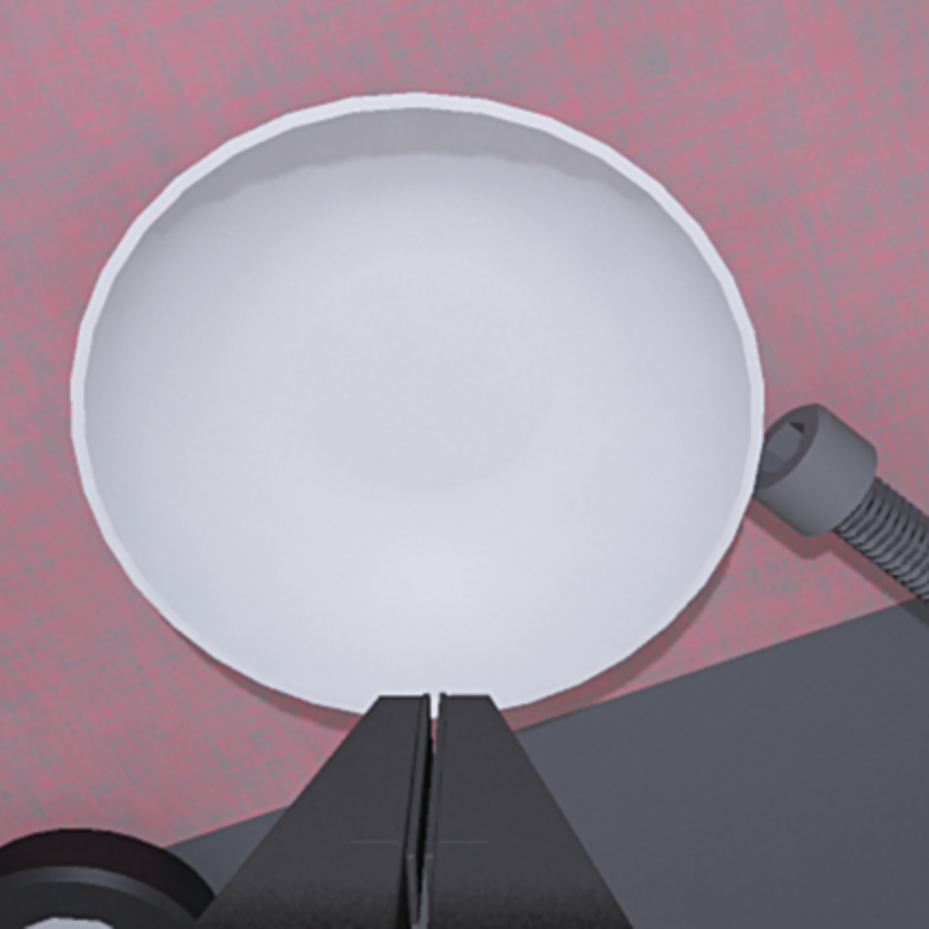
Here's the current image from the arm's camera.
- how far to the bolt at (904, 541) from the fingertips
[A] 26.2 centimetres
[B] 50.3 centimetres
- [A]
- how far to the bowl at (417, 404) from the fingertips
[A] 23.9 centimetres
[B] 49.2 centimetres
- [A]
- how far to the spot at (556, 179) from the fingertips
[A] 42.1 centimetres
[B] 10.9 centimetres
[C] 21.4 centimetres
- [C]
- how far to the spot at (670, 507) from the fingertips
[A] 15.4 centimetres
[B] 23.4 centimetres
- [B]
